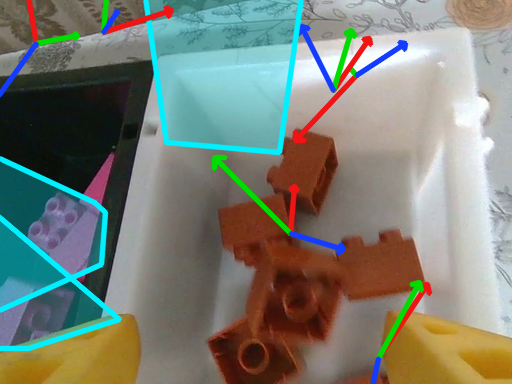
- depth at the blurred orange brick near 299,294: 153mm
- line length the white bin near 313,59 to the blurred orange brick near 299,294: 91mm
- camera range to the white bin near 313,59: 142mm
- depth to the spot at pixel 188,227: 167mm
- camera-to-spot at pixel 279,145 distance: 190mm
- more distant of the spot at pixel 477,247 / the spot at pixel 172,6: The spot at pixel 172,6
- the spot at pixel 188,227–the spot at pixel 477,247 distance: 109mm
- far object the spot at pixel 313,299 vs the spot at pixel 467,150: The spot at pixel 313,299
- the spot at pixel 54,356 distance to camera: 71mm
